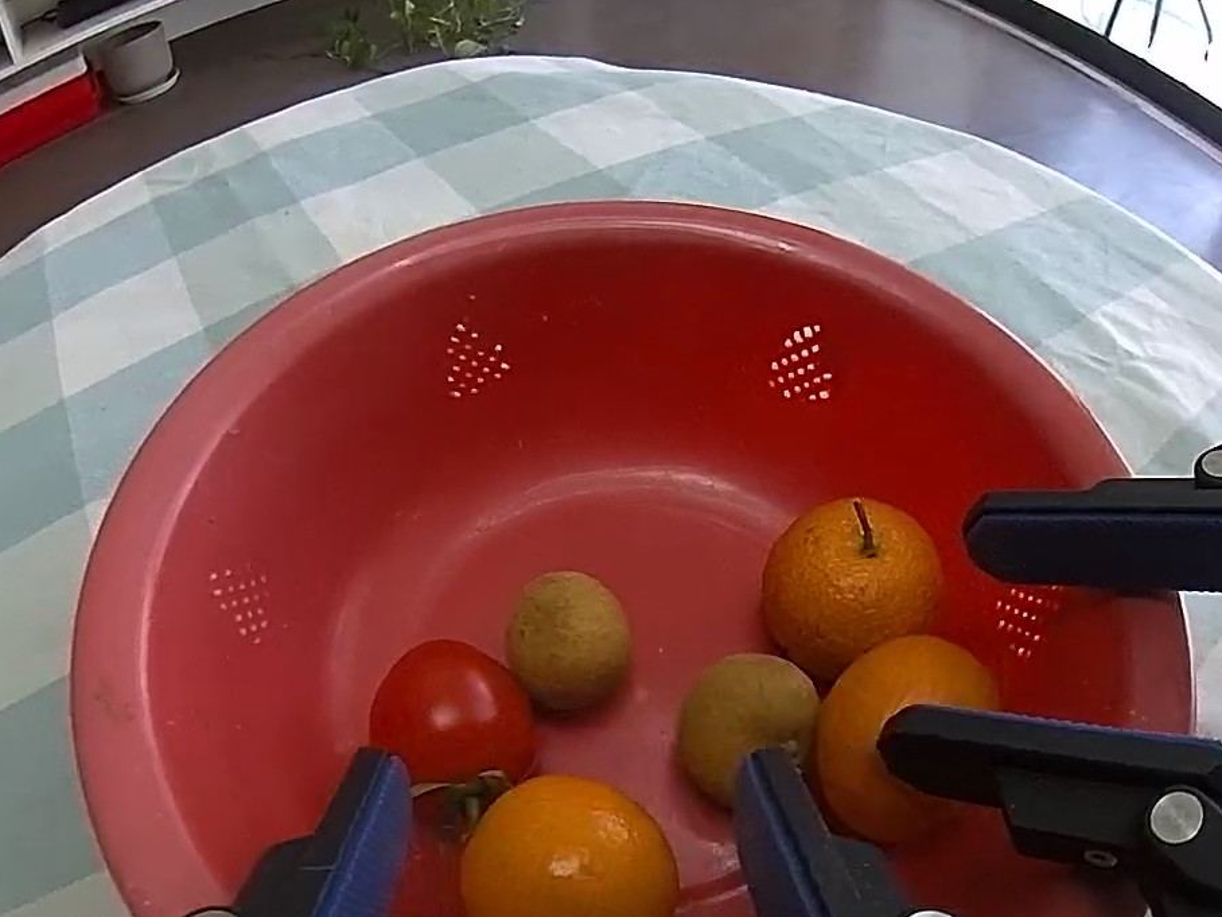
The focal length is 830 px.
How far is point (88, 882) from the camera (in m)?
0.15
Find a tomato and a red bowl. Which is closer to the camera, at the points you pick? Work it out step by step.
Tomato: pixel (448, 708), depth ≈ 14.5 cm
Red bowl: pixel (621, 392), depth ≈ 20.2 cm
Depths: 14.5 < 20.2
Answer: tomato
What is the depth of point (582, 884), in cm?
12.1
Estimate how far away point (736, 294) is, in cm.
18.6
